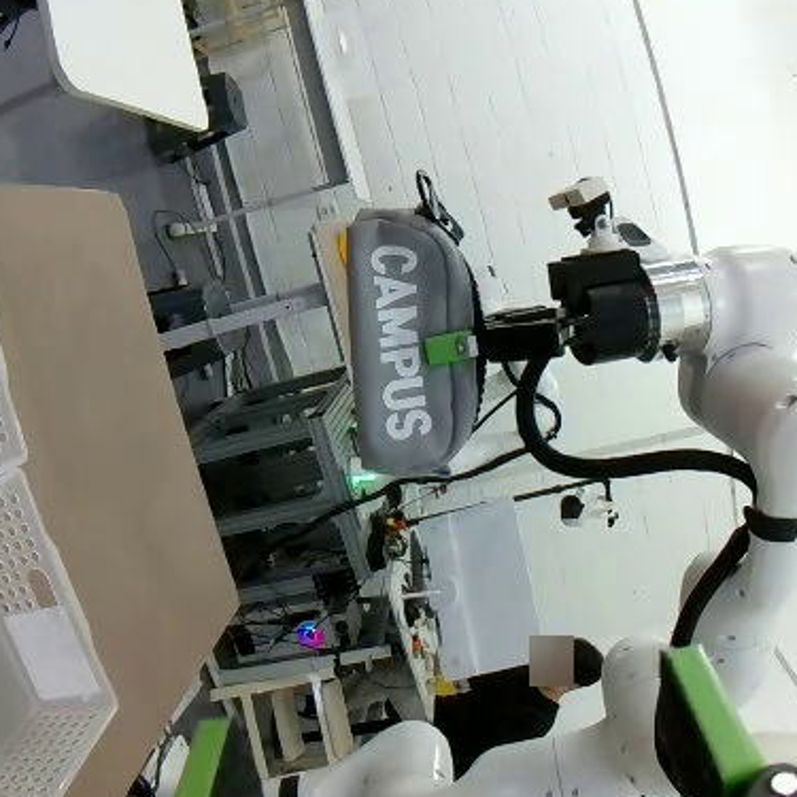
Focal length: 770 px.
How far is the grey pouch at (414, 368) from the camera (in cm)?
59.6
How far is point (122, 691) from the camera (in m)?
0.711
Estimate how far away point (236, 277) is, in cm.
372.6
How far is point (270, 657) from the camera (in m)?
2.878
